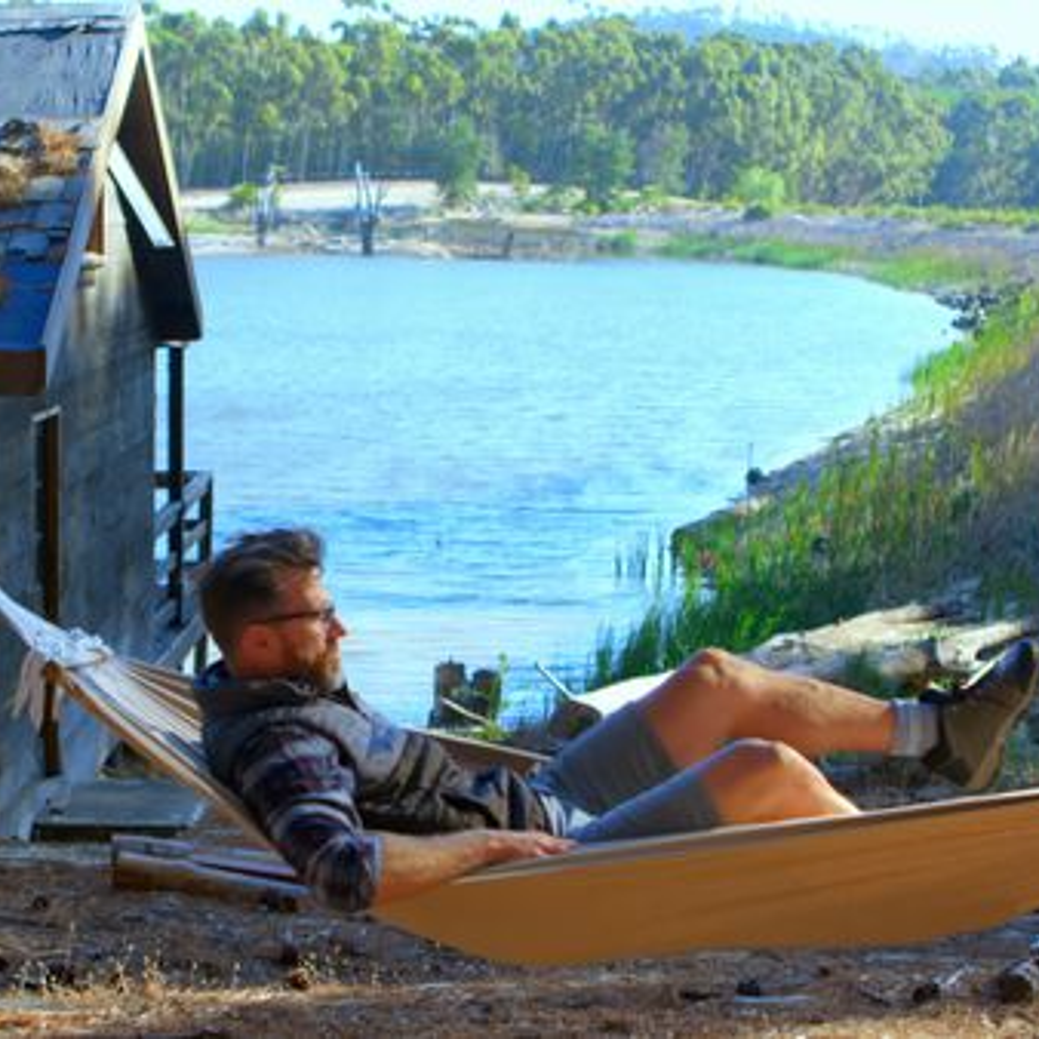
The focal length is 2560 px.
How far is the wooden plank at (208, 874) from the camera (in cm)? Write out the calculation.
Opposite edges: (110, 867), (306, 894)
Physical span ≈ 38.1 cm
Span in the image = √((306 - 110)² + (894 - 867)²) = 198 px
Distance = focal length · physical span / span in the image = 2560 · 38.1 / 198 = 492.6 cm
